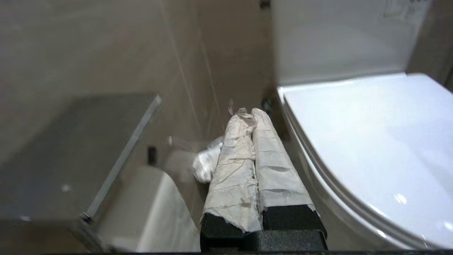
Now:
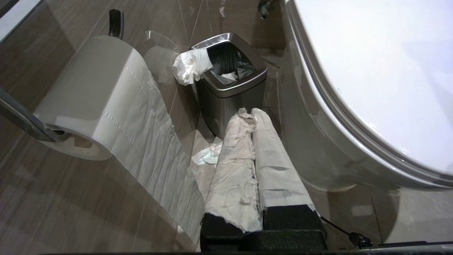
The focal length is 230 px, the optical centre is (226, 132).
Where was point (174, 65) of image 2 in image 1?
[193, 166]
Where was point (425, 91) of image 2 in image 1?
[418, 167]
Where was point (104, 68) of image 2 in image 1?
[144, 193]
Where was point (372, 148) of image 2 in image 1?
[384, 229]
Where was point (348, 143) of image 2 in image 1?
[361, 225]
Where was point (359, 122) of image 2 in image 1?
[364, 204]
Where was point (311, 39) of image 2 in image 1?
[307, 132]
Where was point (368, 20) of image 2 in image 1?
[352, 110]
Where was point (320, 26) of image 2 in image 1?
[312, 120]
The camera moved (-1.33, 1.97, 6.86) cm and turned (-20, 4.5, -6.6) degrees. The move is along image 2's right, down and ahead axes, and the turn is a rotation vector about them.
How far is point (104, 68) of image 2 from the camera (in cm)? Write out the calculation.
In image 1: (144, 193)
Lens distortion: small
Without the rotation = (144, 193) rotated by (20, -4.5, 6.6) degrees = (123, 101)
Shift in y = 101 - 68 = 33 px
Pixels from centre = 101 - 132 = -31 px
Depth = (focal length * move down - pixels from centre * move ahead) / shift = (230 * 1.97 - (-31) * 6.86) / 33 = (453.1 - (-212.66)) / 33 = 665.76 / 33 = 20.2 cm
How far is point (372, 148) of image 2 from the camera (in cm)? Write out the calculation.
In image 1: (384, 229)
Lens distortion: small
Without the rotation = (384, 229) rotated by (20, -4.5, 6.6) degrees = (341, 155)
Shift in x = 341 - 372 = -31 px
Pixels from centre = 341 - 226 = 115 px
Depth = (focal length * move right - pixels from centre * move ahead) / shift = (230 * (-1.33) - 115 * 6.86) / (-31) = (-305.9 - 788.9) / (-31) = -1094.8 / (-31) = 35.3 cm
